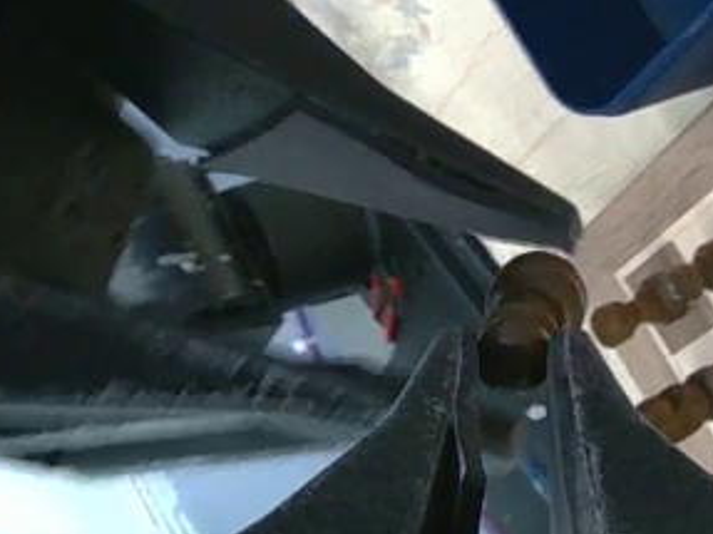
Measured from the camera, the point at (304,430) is 15.5 centimeters away.
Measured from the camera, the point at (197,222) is 44.9 centimeters away.
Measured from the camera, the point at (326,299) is 50.6 centimeters away.
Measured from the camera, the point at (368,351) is 55.6 centimeters away.
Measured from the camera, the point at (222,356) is 14.8 centimeters away.
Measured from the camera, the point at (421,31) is 45.3 centimeters away.
